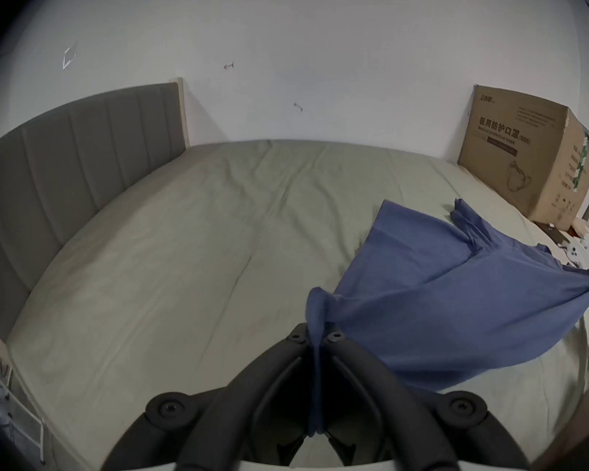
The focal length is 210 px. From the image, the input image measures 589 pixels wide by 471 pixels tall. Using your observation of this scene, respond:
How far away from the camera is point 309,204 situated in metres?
0.420

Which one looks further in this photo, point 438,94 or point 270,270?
point 438,94

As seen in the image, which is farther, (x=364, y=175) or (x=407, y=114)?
(x=407, y=114)

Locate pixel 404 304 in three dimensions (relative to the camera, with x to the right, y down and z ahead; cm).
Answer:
(12.9, 8.3, 21.5)

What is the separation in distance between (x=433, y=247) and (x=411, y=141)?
0.866 metres

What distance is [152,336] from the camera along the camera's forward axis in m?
0.193

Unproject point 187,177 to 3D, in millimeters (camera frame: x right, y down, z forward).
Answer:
(-328, -175, 572)

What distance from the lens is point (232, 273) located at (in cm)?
27.6

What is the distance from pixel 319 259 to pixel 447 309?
0.191 metres

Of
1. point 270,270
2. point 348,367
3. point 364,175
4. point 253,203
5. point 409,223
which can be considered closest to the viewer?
point 348,367

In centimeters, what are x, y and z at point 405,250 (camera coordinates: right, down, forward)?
(17.6, 2.4, 29.9)

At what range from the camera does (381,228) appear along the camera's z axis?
341mm

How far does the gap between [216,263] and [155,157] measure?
0.718 m

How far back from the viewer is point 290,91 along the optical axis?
2.669 ft

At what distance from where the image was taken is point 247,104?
33.88 inches

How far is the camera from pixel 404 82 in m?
0.720

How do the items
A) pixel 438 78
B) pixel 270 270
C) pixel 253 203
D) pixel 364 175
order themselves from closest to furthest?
1. pixel 270 270
2. pixel 253 203
3. pixel 364 175
4. pixel 438 78

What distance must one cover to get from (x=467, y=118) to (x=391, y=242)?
1112 mm

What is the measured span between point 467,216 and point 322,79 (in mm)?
829

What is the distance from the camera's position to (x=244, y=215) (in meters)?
0.388

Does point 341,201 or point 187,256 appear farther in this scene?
point 341,201

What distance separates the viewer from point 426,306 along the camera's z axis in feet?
0.693

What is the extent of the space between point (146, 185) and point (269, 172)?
0.410m
